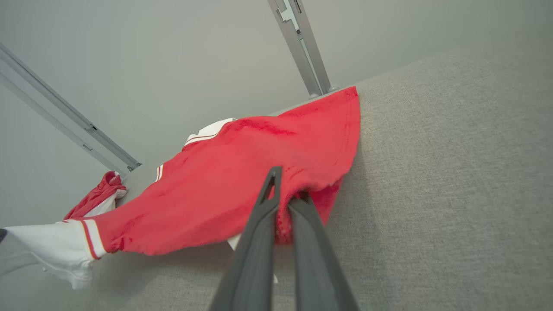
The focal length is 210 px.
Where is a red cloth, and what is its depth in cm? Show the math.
Position in the image: (189, 212)
Edge pixels: (98, 228), (354, 154)
Span in pixels = √((354 - 98)² + (228 - 154)²) = 266 px
Physical span ≈ 30.6 cm
Distance = focal length · physical span / span in pixels = 210 · 30.6 / 266 = 24.2 cm
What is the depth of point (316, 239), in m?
0.066
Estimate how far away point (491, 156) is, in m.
0.174
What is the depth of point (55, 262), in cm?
21.8
